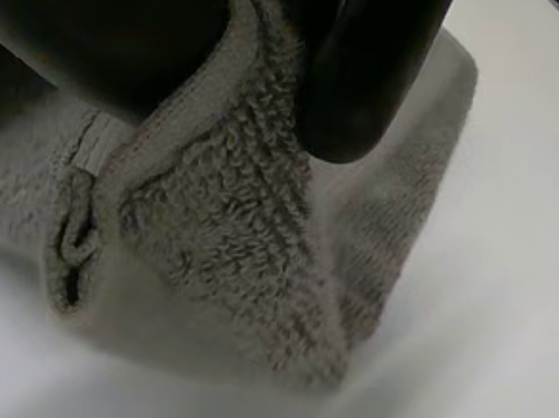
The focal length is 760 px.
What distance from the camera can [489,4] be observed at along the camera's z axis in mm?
592

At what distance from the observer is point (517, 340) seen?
0.34 m

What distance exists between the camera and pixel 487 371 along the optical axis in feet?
1.05

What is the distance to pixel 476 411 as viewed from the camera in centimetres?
30.1

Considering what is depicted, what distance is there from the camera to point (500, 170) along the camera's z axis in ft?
1.45

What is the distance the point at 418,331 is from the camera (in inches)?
12.46
